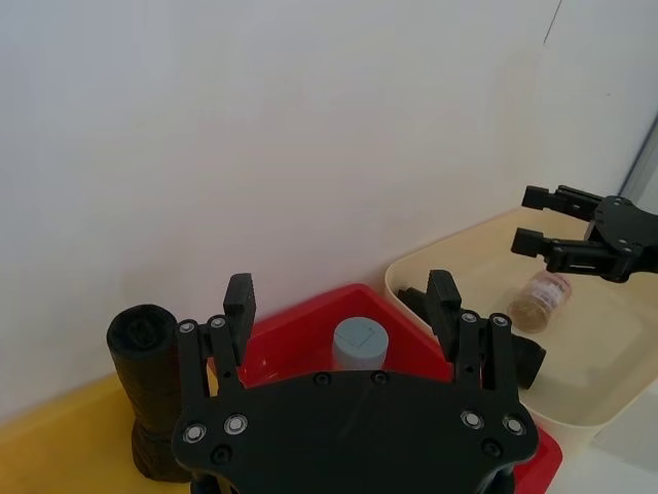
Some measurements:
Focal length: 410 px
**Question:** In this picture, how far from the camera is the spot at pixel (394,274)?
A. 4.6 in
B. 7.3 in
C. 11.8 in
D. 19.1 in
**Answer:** D

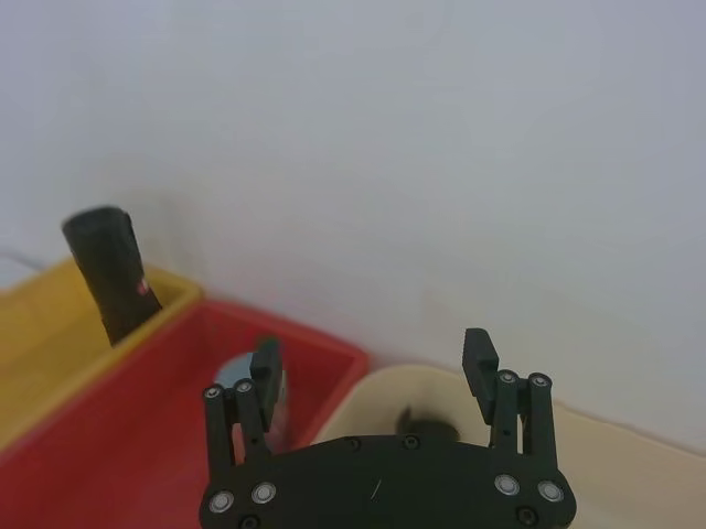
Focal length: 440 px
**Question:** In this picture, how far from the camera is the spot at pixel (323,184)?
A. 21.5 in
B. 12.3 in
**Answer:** B

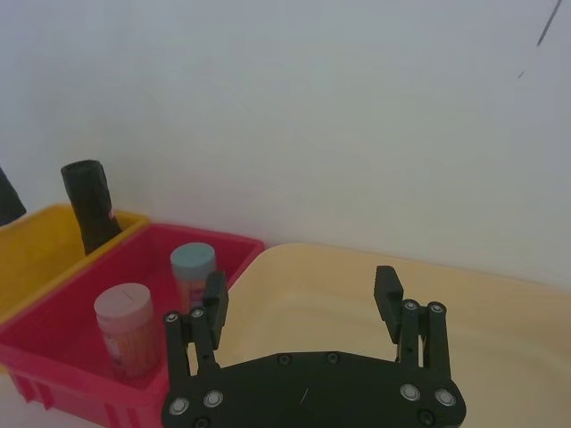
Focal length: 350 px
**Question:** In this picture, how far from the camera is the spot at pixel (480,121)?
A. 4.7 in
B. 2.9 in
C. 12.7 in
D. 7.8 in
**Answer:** C

